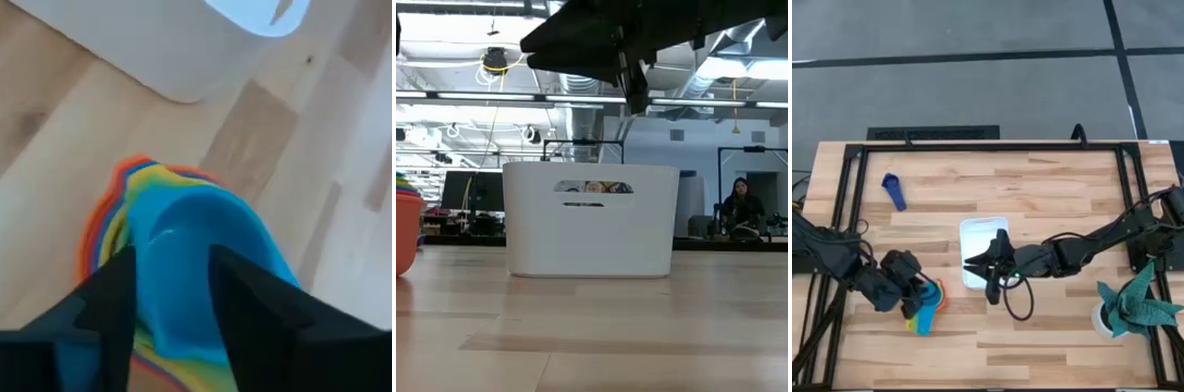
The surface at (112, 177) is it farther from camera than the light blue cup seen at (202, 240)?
Yes.

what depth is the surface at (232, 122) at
26.4 centimetres.

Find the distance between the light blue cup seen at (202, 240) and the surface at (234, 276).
8.0 centimetres.

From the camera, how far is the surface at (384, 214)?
31.8 centimetres.

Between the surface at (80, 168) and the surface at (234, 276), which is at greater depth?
The surface at (80, 168).

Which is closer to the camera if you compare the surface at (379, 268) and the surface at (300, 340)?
The surface at (300, 340).

